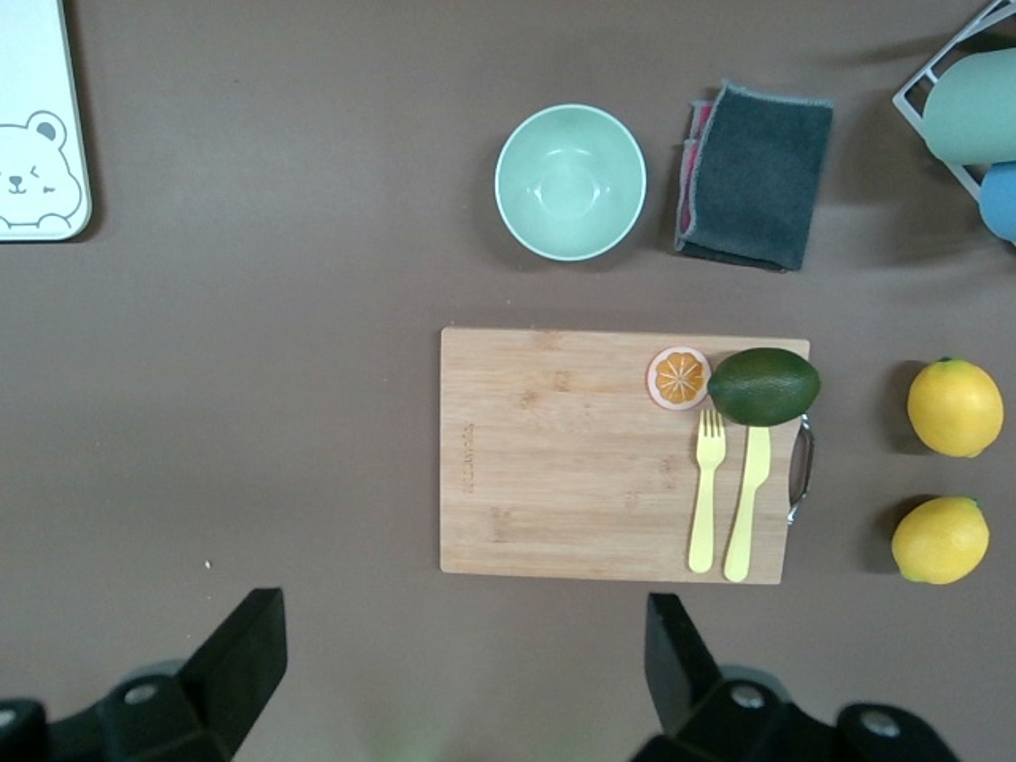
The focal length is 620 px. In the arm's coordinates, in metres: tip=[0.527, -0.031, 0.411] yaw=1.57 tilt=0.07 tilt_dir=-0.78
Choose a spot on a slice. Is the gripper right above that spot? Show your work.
Slice: pixel (678, 372)
Going straight down, the gripper lands at: (515, 378)
Gap right in the image ≈ 0.144 m
Gap up in the image ≈ 0.005 m
Image right, in the arm's axes = (cos(yaw), sin(yaw)) = (cos(1.57), sin(1.57)) = (0.001, 1.000)
Image up, in the arm's axes = (-sin(yaw), cos(yaw)) = (-1.000, 0.001)
Move = gap right * image right + gap up * image up = 0.144 * (0.001, 1.000) + 0.005 * (-1.000, 0.001) = (-0.005, 0.144) m
Goal = tip + move = (0.527, -0.031) + (-0.005, 0.144) = (0.522, 0.113) m
Length of the move = sqrt((-0.005)^2 + 0.144^2) = 0.144 m
Lined up (within 0.02 m)? 0.144 >= 0.02, so no
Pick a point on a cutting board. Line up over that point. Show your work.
Cutting board: pixel (569, 475)
Going straight down, the gripper lands at: (515, 378)
Gap right in the image ≈ 0.047 m
Gap up in the image ≈ -0.092 m
Image right, in the arm's axes = (cos(yaw), sin(yaw)) = (cos(1.57), sin(1.57)) = (0.001, 1.000)
Image up, in the arm's axes = (-sin(yaw), cos(yaw)) = (-1.000, 0.001)
Move = gap right * image right + gap up * image up = 0.047 * (0.001, 1.000) + (-0.092) * (-1.000, 0.001) = (0.092, 0.047) m
Goal = tip + move = (0.527, -0.031) + (0.092, 0.047) = (0.619, 0.016) m
Length of the move = sqrt(0.092^2 + 0.047^2) = 0.103 m
Already lined up (within 0.02 m)? 0.103 >= 0.02, so no
